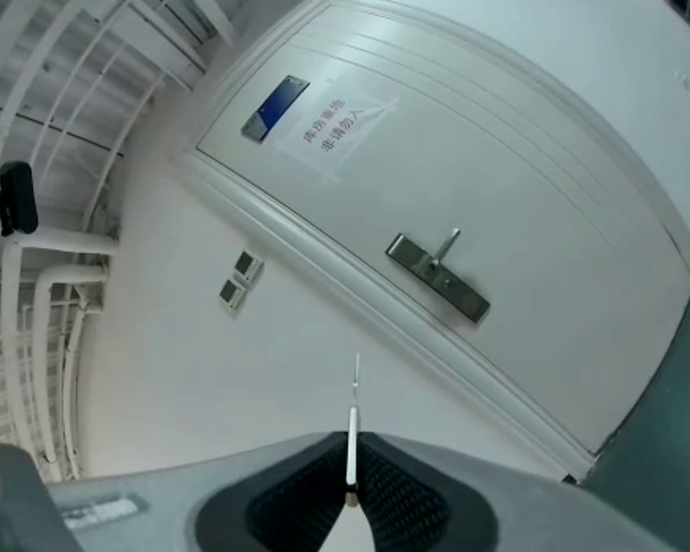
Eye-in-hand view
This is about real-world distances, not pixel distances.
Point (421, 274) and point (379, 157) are 36.6cm apart.
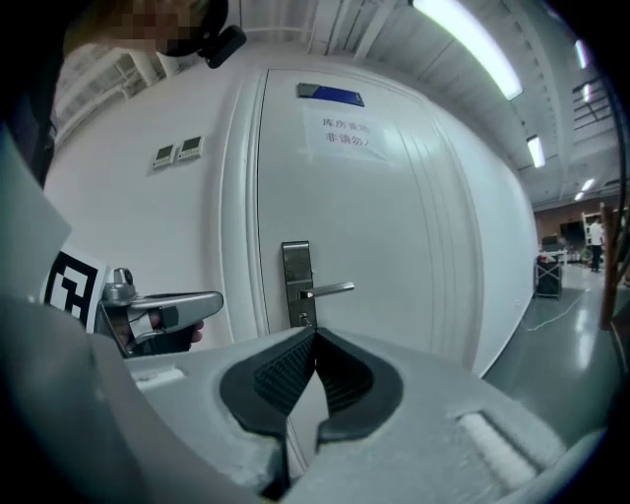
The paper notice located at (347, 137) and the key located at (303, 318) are 58.0cm apart.
